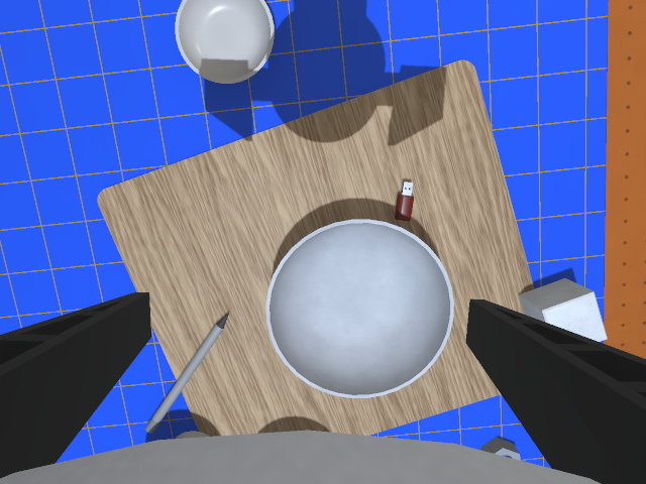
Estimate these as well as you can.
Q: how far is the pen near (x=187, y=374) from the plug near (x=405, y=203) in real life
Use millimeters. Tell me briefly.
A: Straight line: 260 millimeters.
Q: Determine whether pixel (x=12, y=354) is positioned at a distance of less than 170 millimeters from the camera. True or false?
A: true
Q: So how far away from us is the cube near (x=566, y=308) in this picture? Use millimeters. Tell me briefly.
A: It's 354 millimeters away.
